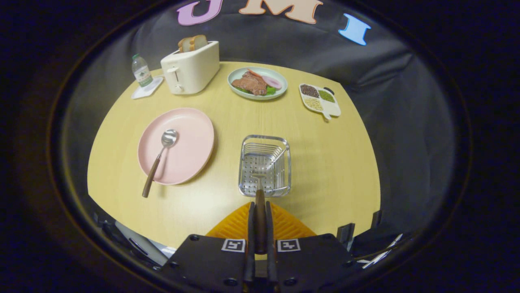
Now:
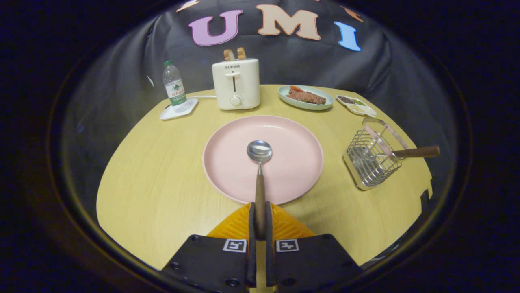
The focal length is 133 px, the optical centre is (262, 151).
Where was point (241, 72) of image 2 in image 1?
[180, 67]
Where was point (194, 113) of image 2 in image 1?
[155, 94]
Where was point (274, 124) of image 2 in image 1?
[196, 116]
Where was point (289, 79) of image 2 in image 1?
[264, 57]
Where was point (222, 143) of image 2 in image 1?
[156, 130]
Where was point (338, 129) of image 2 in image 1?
[262, 125]
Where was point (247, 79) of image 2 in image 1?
[187, 72]
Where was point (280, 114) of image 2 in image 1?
[214, 102]
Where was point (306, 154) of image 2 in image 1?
[204, 149]
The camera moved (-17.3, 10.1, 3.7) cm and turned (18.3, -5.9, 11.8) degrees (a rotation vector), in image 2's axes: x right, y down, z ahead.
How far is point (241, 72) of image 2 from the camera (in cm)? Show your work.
In image 1: (180, 67)
Lens distortion: too large to triangulate
Depth ≈ 26.9 cm
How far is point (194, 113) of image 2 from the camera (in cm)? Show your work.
In image 1: (155, 94)
Lens distortion: too large to triangulate
Depth ≈ 37.4 cm
